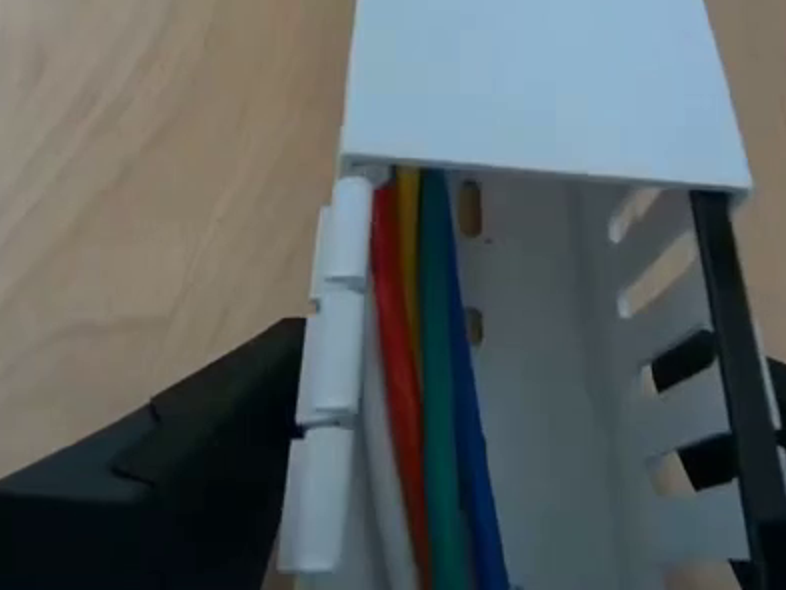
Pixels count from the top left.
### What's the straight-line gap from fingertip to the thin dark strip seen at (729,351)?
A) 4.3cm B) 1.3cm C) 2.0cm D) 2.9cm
A

